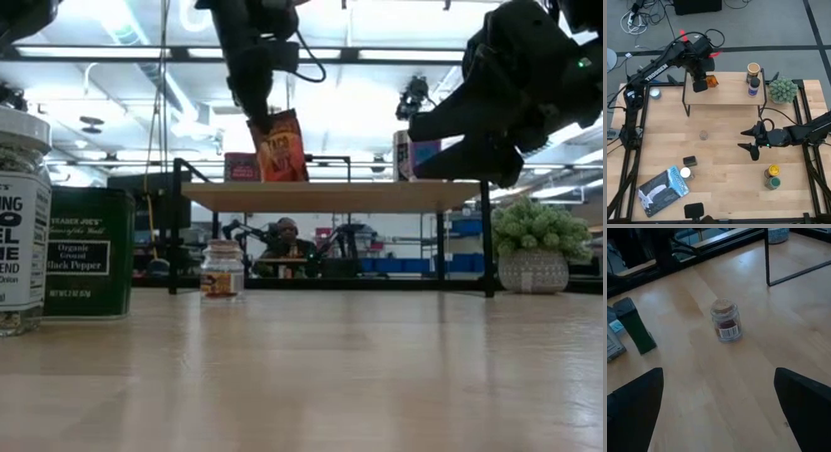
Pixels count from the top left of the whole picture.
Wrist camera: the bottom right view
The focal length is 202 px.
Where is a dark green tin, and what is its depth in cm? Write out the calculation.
Pixel: (637, 323)
Opposite edges: (619, 301), (647, 351)
Size in the image = sqrt((647 - 619)^2 + (351 - 301)^2) = 57 px
Physical size ≈ 9.4 cm
Distance = focal length * physical size / size in the image = 202 * 9.4 / 57 = 33.3 cm
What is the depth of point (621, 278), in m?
0.561
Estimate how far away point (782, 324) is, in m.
0.313
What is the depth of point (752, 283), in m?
0.425
